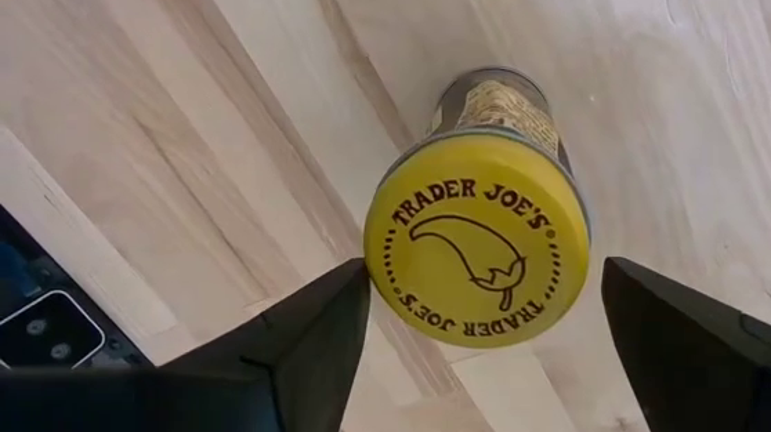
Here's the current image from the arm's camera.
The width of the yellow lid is 5 cm.
